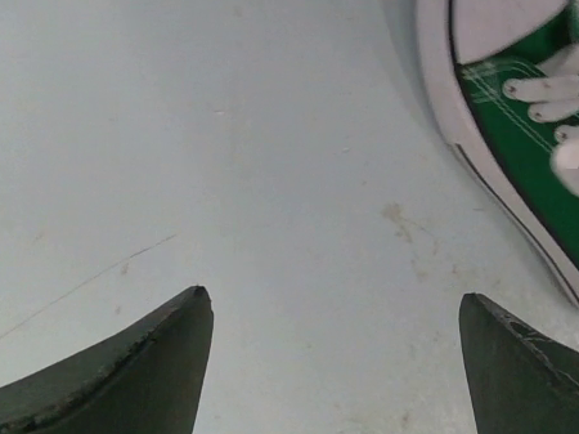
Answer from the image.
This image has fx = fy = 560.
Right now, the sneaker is eighteen centimetres from the gripper tips.
